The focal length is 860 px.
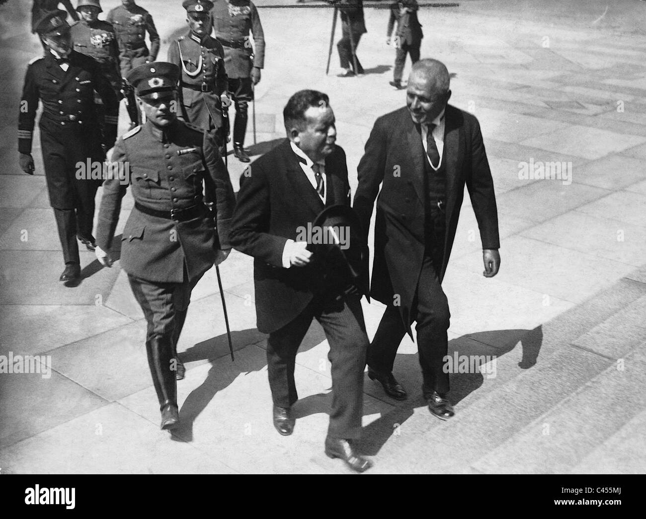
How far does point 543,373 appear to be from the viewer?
16.6 feet

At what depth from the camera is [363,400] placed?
16.7 feet

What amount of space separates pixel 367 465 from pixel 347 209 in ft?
4.14

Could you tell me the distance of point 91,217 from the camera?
758 centimetres

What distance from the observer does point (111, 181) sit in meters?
4.76

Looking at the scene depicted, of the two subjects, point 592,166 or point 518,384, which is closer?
point 518,384

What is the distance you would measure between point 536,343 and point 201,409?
223cm

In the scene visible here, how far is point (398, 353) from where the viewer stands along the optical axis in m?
5.74

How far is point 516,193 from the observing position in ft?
30.0

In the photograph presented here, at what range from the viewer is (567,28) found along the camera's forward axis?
827 inches

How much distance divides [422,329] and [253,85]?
6410 millimetres

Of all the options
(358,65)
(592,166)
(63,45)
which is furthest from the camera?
(358,65)

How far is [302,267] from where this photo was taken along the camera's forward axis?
436 cm

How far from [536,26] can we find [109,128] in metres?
16.0

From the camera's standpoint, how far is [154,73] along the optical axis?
4.52m

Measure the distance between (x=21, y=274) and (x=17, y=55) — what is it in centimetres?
1081

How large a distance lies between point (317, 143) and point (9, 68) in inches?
524

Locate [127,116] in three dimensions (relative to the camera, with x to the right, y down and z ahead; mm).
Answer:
(-2918, -2141, 12859)

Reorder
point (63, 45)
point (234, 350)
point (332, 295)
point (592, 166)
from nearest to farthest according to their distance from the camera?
point (332, 295), point (234, 350), point (63, 45), point (592, 166)

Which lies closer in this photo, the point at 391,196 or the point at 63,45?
the point at 391,196

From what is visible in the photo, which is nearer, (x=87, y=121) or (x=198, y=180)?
(x=198, y=180)

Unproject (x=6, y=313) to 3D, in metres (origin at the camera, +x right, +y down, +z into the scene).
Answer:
(-2.36, 0.40, 6.41)

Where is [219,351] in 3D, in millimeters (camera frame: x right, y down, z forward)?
(-694, 619, 5758)
